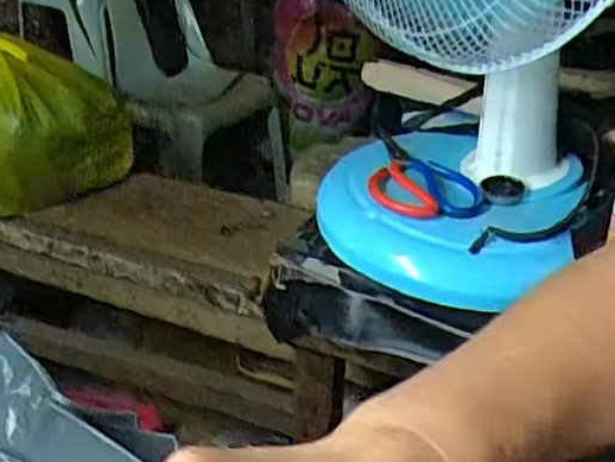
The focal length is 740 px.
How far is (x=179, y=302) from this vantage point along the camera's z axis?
1.046 meters

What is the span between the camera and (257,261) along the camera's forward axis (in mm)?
1028

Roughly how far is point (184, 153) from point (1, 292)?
68.7 centimetres

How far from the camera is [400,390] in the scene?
10.54 inches

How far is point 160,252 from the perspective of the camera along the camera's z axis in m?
1.072

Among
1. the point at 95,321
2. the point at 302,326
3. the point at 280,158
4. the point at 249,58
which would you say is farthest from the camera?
the point at 249,58

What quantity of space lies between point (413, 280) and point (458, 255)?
44mm

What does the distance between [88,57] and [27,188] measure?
1.142 metres

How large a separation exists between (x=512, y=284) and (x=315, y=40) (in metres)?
1.601

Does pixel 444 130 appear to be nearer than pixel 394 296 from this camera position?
No

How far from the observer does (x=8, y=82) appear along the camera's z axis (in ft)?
3.543

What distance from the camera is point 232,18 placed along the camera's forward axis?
2.282 meters

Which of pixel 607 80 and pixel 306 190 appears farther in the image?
pixel 306 190

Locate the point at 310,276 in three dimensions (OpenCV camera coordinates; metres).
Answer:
(0.003, 0.042, 0.692)

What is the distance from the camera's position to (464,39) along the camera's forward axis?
0.529 m

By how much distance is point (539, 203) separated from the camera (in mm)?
713

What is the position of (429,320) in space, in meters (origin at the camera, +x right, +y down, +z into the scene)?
(0.105, 0.077, 0.643)

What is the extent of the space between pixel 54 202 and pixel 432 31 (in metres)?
0.781

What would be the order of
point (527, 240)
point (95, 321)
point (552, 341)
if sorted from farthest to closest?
point (95, 321) → point (527, 240) → point (552, 341)

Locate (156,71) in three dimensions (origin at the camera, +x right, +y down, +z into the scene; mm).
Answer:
(-479, -503, 2311)

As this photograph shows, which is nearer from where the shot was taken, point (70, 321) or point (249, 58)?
point (70, 321)

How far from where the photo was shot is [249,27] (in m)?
2.225

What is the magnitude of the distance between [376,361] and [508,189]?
20.6cm
